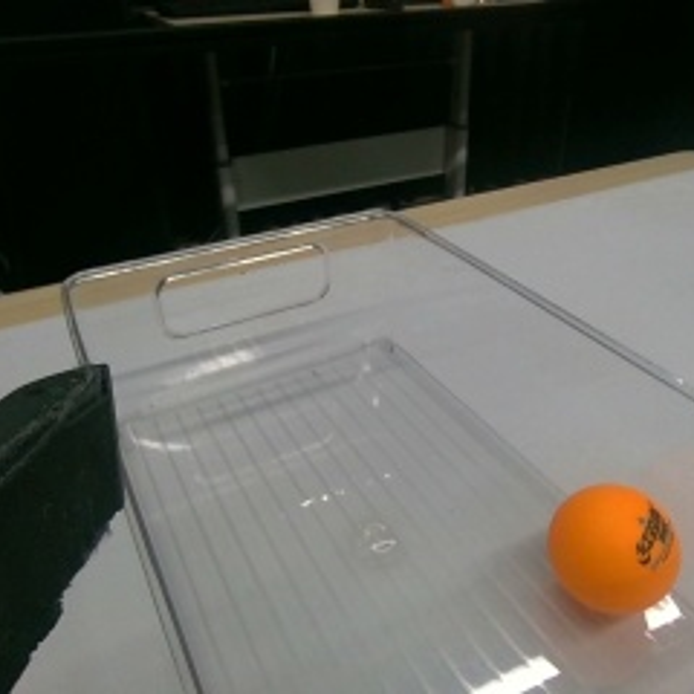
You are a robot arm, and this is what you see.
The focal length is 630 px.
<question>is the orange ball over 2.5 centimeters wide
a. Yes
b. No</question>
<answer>a</answer>
